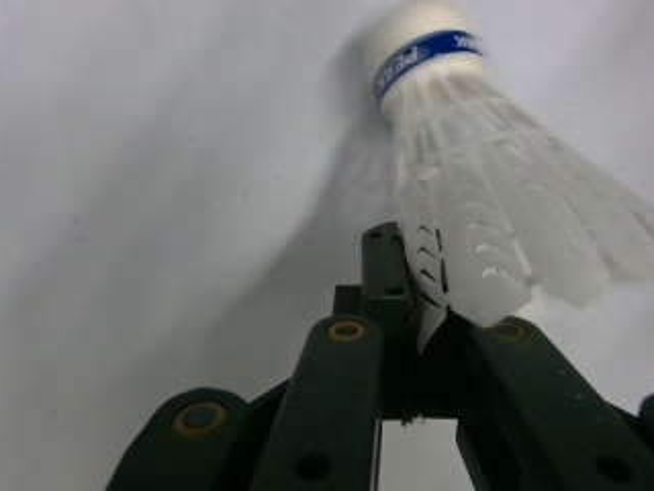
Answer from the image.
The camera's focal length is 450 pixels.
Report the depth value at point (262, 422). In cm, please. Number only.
6.5
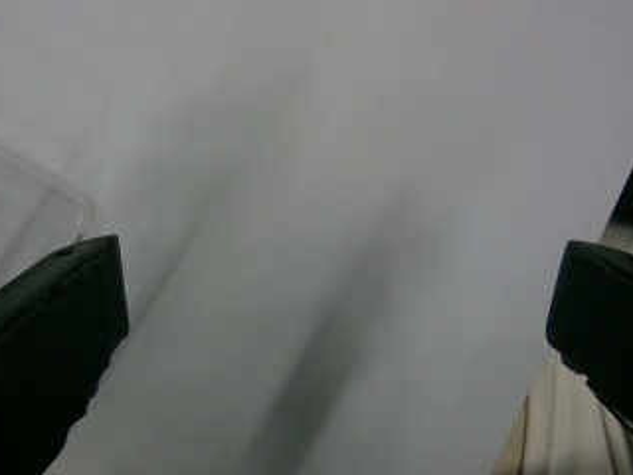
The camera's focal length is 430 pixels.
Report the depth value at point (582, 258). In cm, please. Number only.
8.0
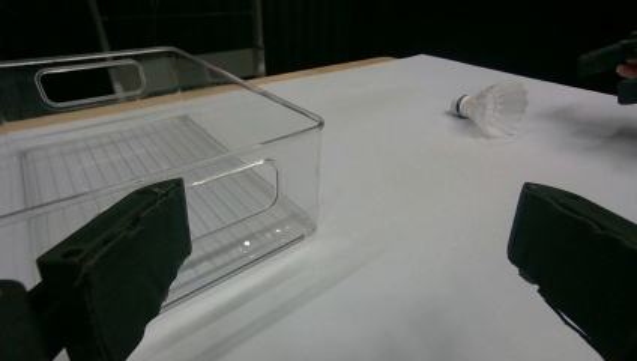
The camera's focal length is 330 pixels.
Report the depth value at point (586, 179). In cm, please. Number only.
29.2
